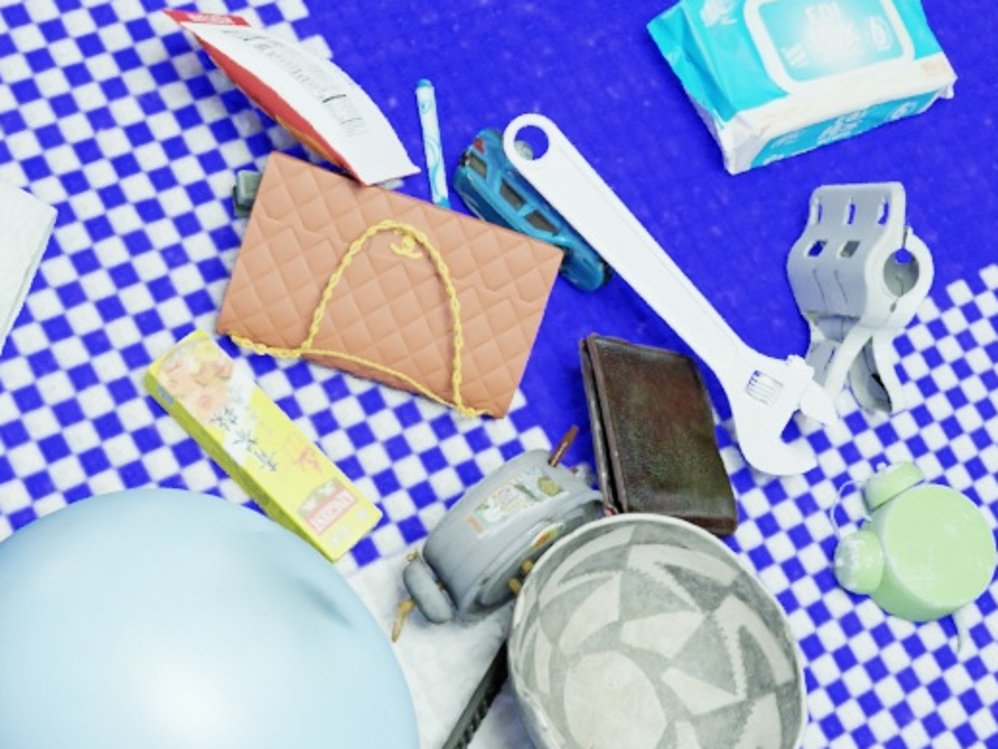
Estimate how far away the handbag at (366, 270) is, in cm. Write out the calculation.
Endpoints: (239, 244), (535, 342)
Real size ≈ 17.8 cm
Size in pixels = √((535 − 239)² + (342 − 244)²) = 312 px
Focal length ≈ 1770 px
Distance from the camera = focal length × real size ÷ size in pixels = 1770 × 17.8 ÷ 312 = 101.0 cm
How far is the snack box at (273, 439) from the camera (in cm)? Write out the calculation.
Endpoints: (169, 350), (357, 544)
Real size ≈ 15.0 cm
Size in pixels = √((357 − 169)² + (544 − 350)²) = 270 px
Distance from the camera = focal length × real size ÷ size in pixels = 1770 × 15.0 ÷ 270 = 98.3 cm
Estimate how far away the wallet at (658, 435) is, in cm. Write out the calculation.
Endpoints: (585, 337), (731, 535)
Real size ≈ 14.6 cm
Size in pixels = √((731 − 585)² + (535 − 337)²) = 246 px
Distance from the camera = focal length × real size ÷ size in pixels = 1770 × 14.6 ÷ 246 = 105.0 cm
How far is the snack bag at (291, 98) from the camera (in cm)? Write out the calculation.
Endpoints: (177, 9), (394, 183)
Real size ≈ 16.0 cm
Size in pixels = √((394 − 177)² + (183 − 9)²) = 278 px
Distance from the camera = focal length × real size ÷ size in pixels = 1770 × 16.0 ÷ 278 = 101.9 cm
